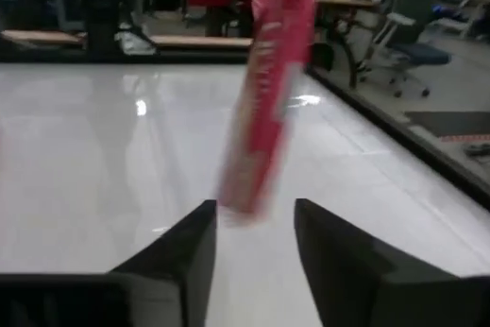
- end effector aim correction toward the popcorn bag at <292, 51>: Right: 17mm, then up: 53mm.
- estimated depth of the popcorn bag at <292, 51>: 124mm.
